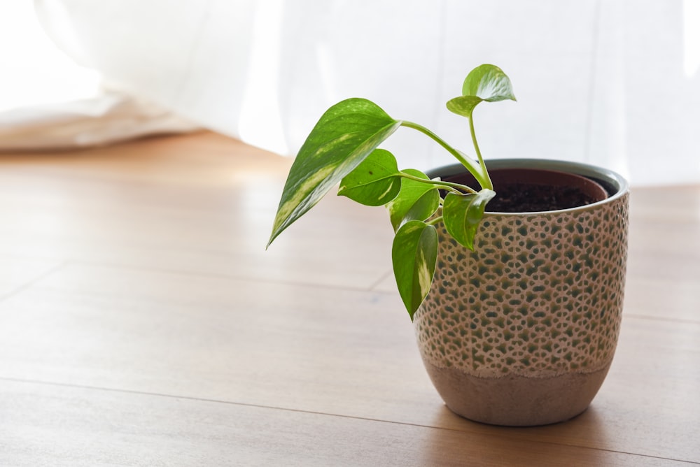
What's the straight distance from the patterned ceramic planter at column 528, row 308 over to the pot rim at column 568, row 166 (millimeters)? 138mm
Work out how far the pothos plant at column 395, row 186 is from the spot at column 229, row 306. (Unit: millimeters) 351mm
How far is the pothos plant at column 395, row 186 from where the picture was taken (millimeters)? 865mm
Please tell me the depth of the patterned ceramic planter as seen from the camera. (Unit: millimeters) 861mm
Am I right that the pot rim is closer to the camera than the large variegated leaf at column 330, row 156, or not? Write 1 for yes and 0 for no. 0
what is distance of the spot at column 229, row 306 to the camera
(Unit: millimeters) 1171mm
The spot at column 466, row 304 vs the spot at column 32, row 386: is the first one farther from the camera? Write 1 for yes and 0 for no. 0
For this image, determine the depth of the spot at column 138, row 345. (Unit: millimeters) 1091mm
